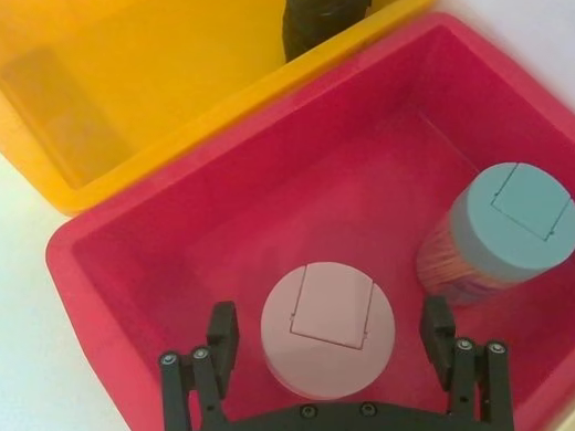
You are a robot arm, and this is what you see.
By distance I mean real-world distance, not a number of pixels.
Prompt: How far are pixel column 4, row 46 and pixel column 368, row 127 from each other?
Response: 0.237 m.

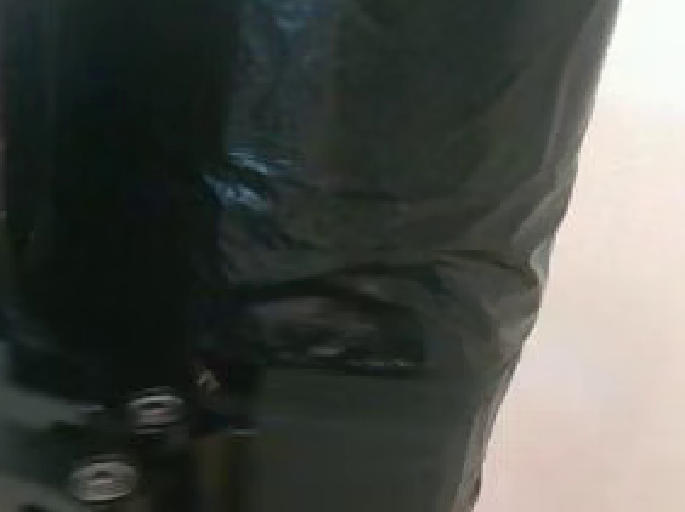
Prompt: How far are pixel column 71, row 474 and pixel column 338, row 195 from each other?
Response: 0.035 m.

